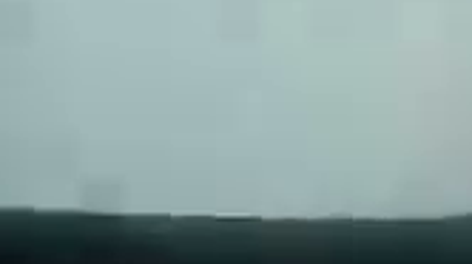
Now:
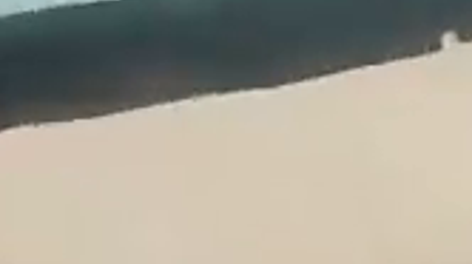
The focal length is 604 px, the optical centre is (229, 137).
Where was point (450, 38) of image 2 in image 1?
out of view
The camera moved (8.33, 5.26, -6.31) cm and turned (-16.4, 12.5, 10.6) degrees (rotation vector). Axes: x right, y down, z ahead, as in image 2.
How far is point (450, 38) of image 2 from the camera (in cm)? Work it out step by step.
Same point in image 1: out of view, so can't triangulate
Depth by eye ≈ 44.7 cm
